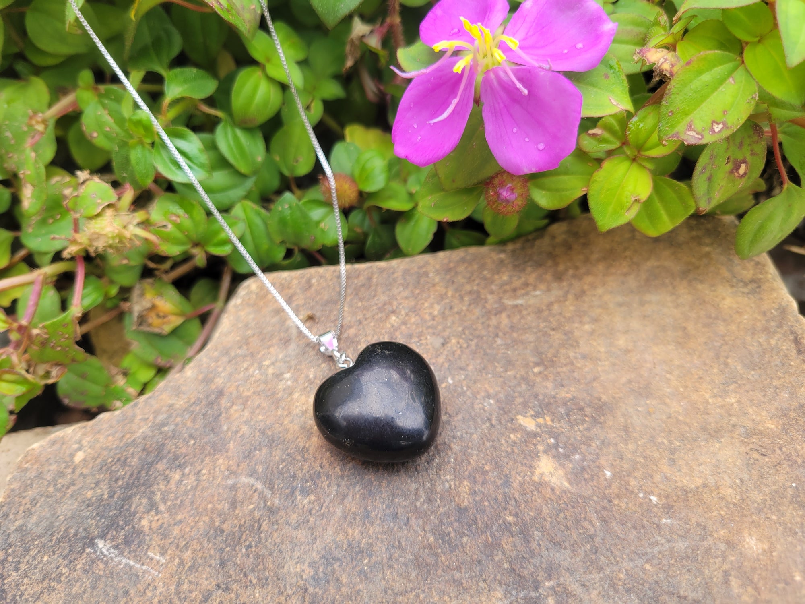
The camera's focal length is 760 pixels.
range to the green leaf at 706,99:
18 cm
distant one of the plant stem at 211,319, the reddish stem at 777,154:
The plant stem
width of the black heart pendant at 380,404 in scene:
3 cm
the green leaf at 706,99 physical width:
2 cm
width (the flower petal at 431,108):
2 cm
